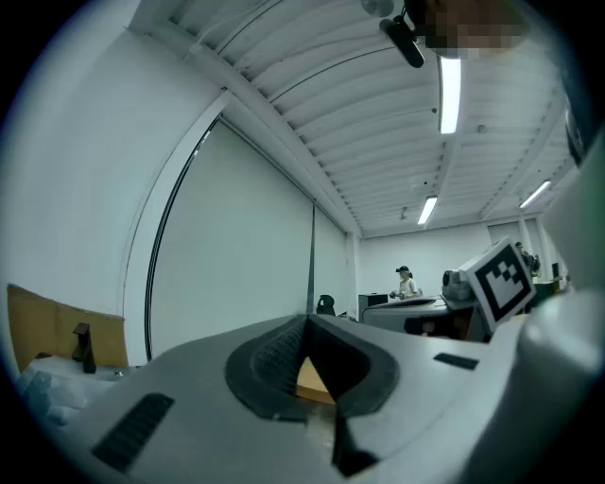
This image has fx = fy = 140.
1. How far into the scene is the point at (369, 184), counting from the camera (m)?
Its depth is about 2.39 m.
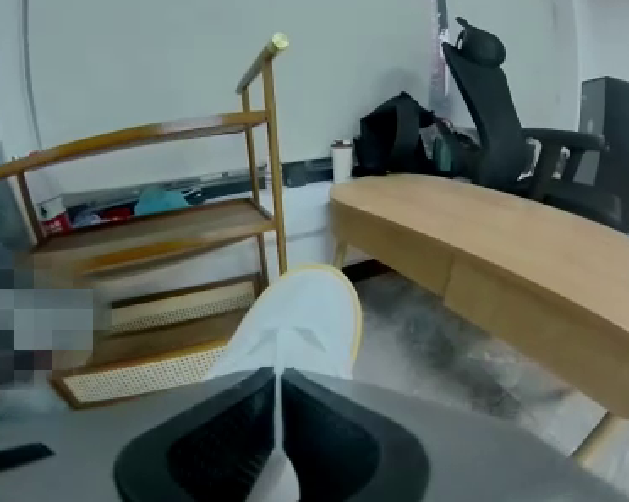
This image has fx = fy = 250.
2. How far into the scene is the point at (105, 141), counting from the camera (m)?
Its depth is about 0.32 m.
